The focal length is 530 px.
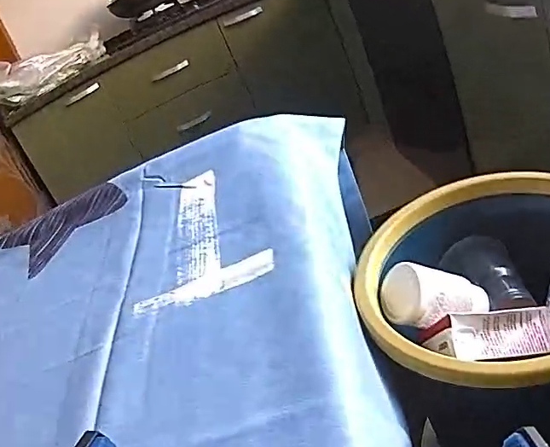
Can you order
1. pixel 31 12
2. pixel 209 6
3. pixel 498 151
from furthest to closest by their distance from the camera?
pixel 31 12, pixel 209 6, pixel 498 151

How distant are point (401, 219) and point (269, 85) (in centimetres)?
158.8

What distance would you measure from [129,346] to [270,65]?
66.20 inches

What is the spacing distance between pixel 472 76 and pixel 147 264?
0.835 metres

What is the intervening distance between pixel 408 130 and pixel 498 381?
142.7 centimetres

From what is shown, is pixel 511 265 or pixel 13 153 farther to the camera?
pixel 13 153

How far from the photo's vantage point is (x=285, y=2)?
5.905 ft

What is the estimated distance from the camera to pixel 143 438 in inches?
10.94

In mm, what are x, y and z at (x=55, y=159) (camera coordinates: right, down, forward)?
(-842, -268, 1903)

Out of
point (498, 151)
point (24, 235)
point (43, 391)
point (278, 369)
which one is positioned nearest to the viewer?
point (278, 369)

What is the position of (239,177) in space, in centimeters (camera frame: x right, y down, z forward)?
(-3.5, -4.5, 51.1)

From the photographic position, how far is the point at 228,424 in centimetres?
26.4

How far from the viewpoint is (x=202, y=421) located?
0.273m

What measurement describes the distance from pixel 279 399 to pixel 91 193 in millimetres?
440

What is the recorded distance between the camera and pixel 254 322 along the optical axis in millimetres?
329

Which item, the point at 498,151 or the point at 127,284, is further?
the point at 498,151

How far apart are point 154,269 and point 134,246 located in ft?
0.218

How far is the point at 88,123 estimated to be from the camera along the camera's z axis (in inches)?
73.71

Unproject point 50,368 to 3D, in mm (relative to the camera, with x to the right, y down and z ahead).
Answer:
(-180, 109, 380)

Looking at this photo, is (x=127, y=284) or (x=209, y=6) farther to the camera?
(x=209, y=6)

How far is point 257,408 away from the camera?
0.875 ft

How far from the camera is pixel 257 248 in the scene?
15.77 inches

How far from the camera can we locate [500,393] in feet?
0.947
